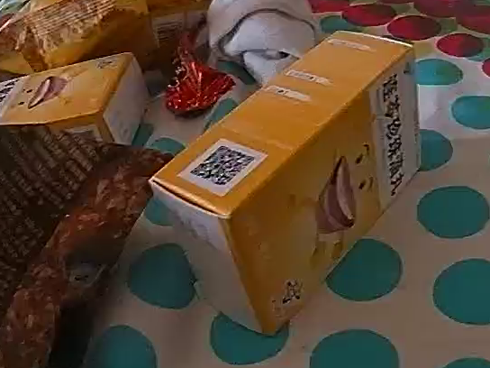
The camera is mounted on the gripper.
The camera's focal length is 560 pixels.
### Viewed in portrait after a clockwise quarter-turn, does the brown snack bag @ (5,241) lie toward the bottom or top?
Top

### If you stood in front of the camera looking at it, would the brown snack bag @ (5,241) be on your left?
No

